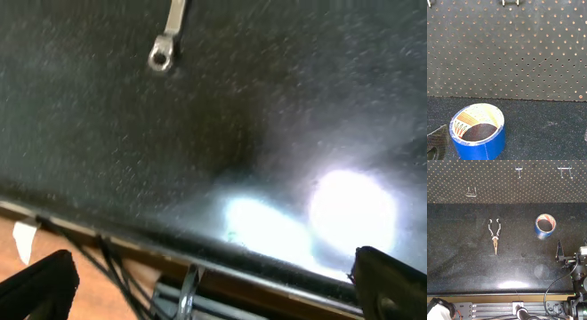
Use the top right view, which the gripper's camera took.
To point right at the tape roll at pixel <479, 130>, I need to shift 0.08 metres to the left and 0.15 metres down.
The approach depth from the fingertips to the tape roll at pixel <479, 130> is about 0.13 metres.
